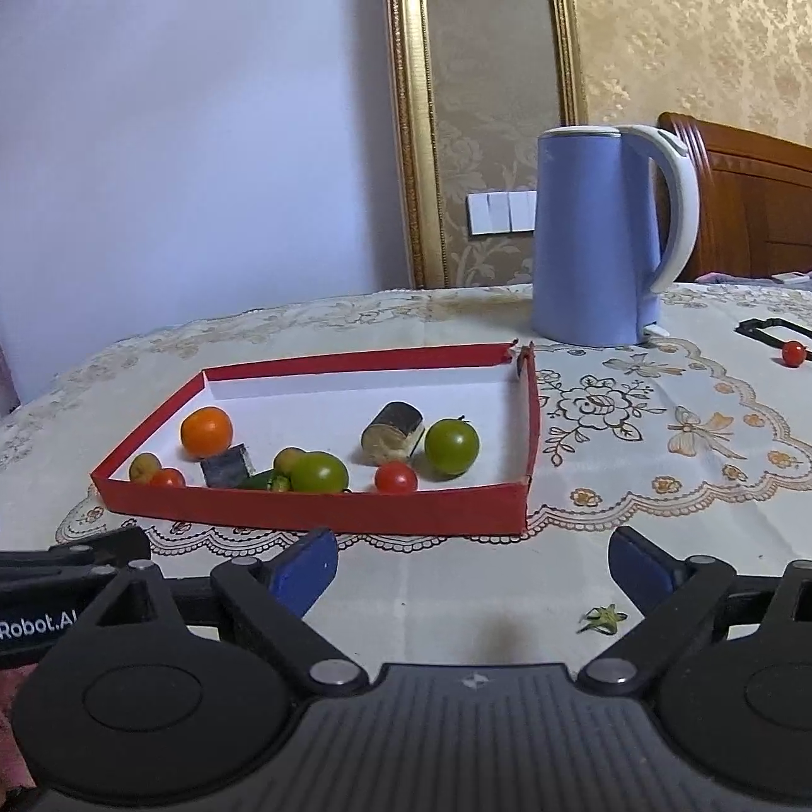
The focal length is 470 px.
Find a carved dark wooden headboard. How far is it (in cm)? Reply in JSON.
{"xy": [782, 206], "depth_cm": 98.1}
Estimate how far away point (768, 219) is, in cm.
98.2
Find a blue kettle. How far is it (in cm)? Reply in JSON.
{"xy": [599, 272], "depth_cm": 43.6}
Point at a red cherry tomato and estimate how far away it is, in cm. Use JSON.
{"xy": [169, 476], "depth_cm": 27.1}
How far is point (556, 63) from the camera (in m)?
0.789
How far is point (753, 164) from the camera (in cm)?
93.7
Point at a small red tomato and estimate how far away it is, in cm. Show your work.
Pixel: (396, 479)
Edges: (374, 477), (417, 477)
Size in pixels = 417 - 374 = 43 px
Physical size ≈ 2.4 cm
Depth = focal length * physical size / size in pixels = 470 * 2.4 / 43 = 26.2 cm
